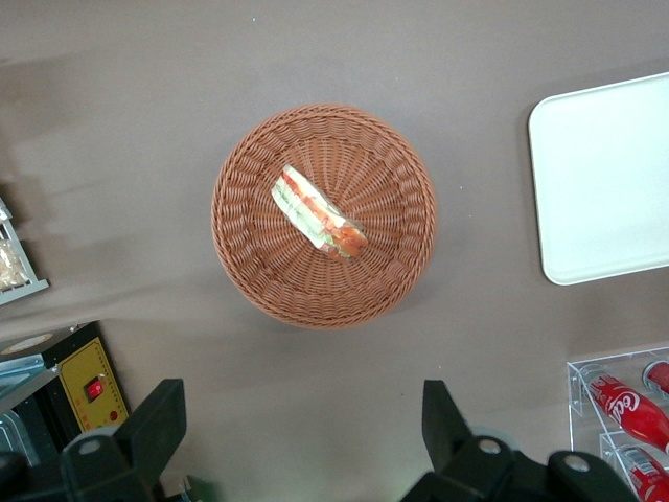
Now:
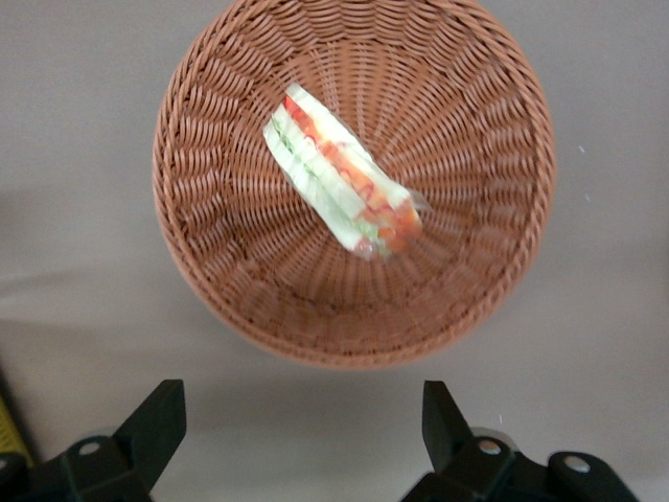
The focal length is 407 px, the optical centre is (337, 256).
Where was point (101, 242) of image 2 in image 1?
[175, 264]
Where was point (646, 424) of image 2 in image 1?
[536, 363]
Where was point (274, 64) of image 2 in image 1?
[275, 154]
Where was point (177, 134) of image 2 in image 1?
[224, 197]
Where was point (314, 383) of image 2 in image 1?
[312, 349]
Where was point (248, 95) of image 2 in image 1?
[261, 172]
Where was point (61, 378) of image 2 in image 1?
[147, 356]
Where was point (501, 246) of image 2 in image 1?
[414, 247]
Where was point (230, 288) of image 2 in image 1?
[256, 284]
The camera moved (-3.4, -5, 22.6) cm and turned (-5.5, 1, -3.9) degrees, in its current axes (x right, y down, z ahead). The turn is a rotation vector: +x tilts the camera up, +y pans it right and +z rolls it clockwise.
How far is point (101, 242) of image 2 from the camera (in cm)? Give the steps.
In image 1: (175, 264)
Lens distortion: small
With the camera's turn undone = (175, 264) rotated by (5.5, -1, 3.9) degrees = (167, 213)
Disparity in x = 167 − 101 = 66 px
Pixels from centre = 167 − 337 = -170 px
Depth = (focal length × move right − pixels from centre × move ahead) ÷ disparity = (407 × (-3.4) − (-170) × 22.6) ÷ 66 = (-1383.8 − (-3842)) ÷ 66 = 2458.2 ÷ 66 = 37.2 cm
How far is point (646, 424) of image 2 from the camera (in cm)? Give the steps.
In image 1: (536, 363)
Lens distortion: small
With the camera's turn undone = (536, 363) rotated by (5.5, -1, 3.9) degrees = (517, 334)
Disparity in x = 517 − 646 = -129 px
Pixels from centre = 517 − 337 = 180 px
Depth = (focal length × move right − pixels from centre × move ahead) ÷ disparity = (407 × (-3.4) − 180 × 22.6) ÷ (-129) = (-1383.8 − 4068) ÷ (-129) = -5451.8 ÷ (-129) = 42.3 cm
